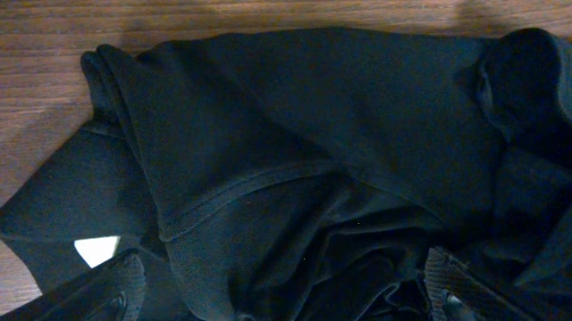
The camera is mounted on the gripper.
Operator: Guess how far the small white label located at x=98, y=251 is from the lens. Reply in plain English.
Robot: The small white label located at x=98, y=251 appears at a camera distance of 167 millimetres.
Operator: Guess how far the surface at x=482, y=113 is from the lens. Reply in plain English.
Robot: The surface at x=482, y=113 appears at a camera distance of 154 millimetres.
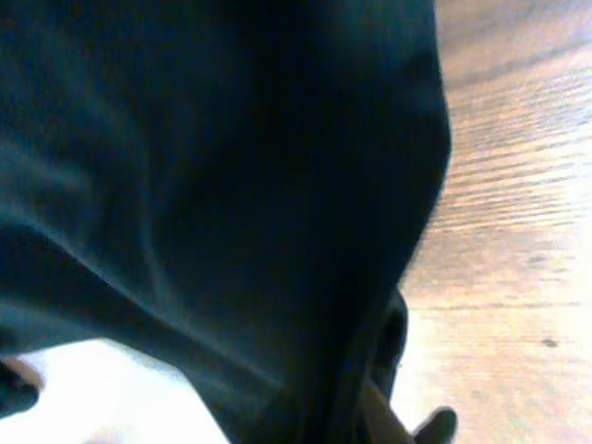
Operator: Guess how far the surface at x=149, y=187 is from the lens. Reply in plain English.
Robot: The surface at x=149, y=187 appears at a camera distance of 157 millimetres.
Operator: Guess how far the fabric located at x=165, y=144 is from the lens. Reply in plain English.
Robot: The fabric located at x=165, y=144 appears at a camera distance of 143 millimetres.
